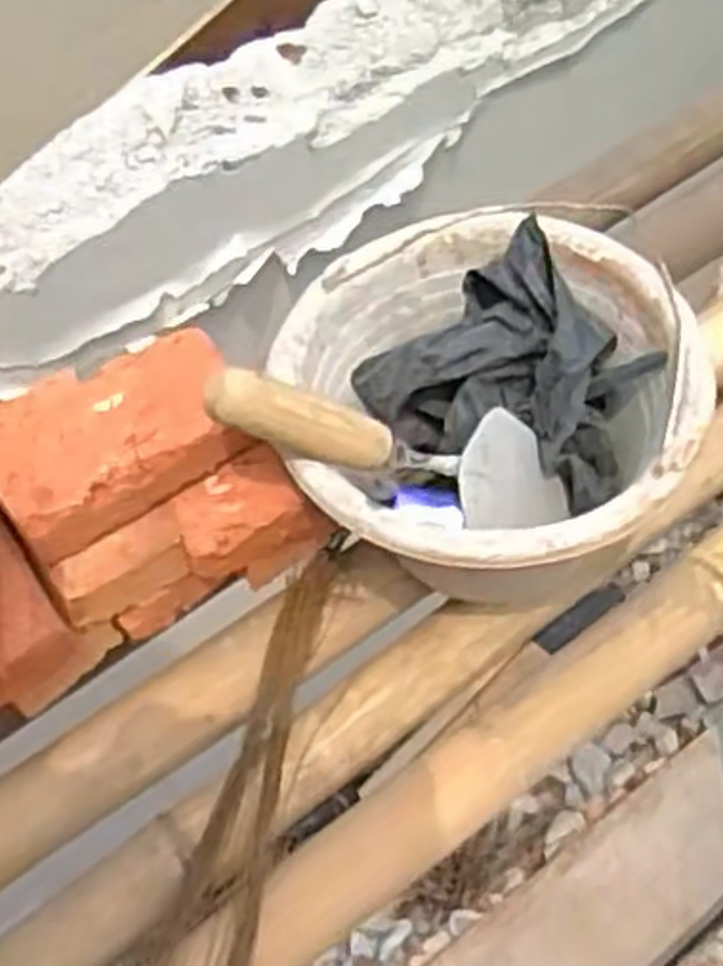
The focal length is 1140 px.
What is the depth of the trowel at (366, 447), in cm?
65.4
